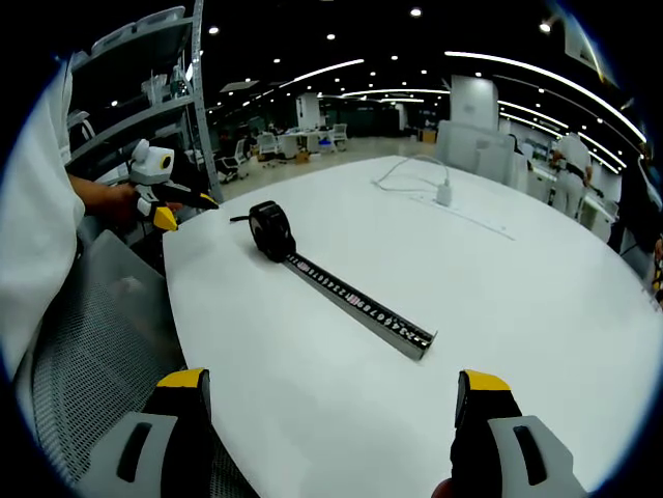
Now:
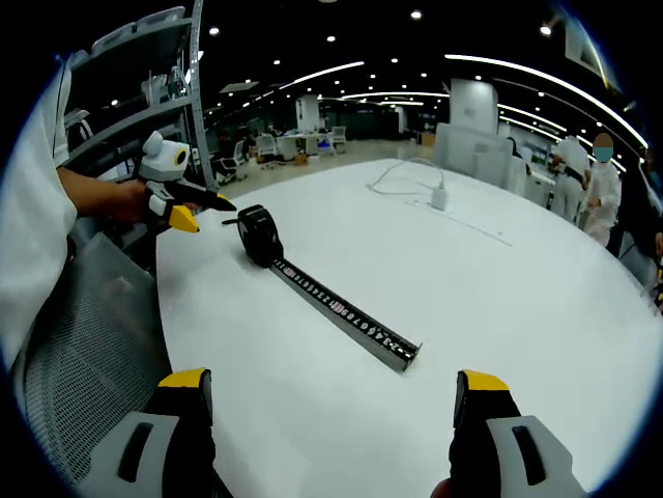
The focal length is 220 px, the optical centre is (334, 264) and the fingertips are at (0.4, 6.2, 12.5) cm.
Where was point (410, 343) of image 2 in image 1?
[425, 332]
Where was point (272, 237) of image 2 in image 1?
[285, 232]
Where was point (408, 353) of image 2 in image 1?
[424, 341]
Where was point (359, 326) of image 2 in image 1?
[376, 317]
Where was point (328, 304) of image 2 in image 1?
[344, 297]
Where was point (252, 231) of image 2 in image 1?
[265, 227]
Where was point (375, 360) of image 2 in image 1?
[391, 349]
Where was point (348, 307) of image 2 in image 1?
[364, 299]
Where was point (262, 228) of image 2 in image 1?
[275, 223]
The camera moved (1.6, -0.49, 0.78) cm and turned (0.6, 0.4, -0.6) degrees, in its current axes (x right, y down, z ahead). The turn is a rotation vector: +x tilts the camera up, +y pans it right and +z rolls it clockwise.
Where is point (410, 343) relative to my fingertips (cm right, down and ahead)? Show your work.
In image 1: (425, 332)
Lens distortion: too large to triangulate
Depth by eye ≈ 19.5 cm
Right of the camera ≈ 7.4 cm
Down from the camera ≈ 7.7 cm
Offset = (right, down, depth) − fingertips = (7.4, 7.7, 19.5) − (0.4, 6.2, 12.5) = (7.0, 1.5, 7.0) cm
Is that point where the fingertips would close? no
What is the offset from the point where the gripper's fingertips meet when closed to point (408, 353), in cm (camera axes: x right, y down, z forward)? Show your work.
In image 1: (424, 341)
Lens distortion: too large to triangulate
Depth by eye ≈ 18.7 cm
Right of the camera ≈ 7.0 cm
Down from the camera ≈ 8.4 cm
Offset = (right, down, depth) − fingertips = (7.0, 8.4, 18.7) − (0.4, 6.2, 12.5) = (6.6, 2.2, 6.2) cm
Is that point where the fingertips would close? no
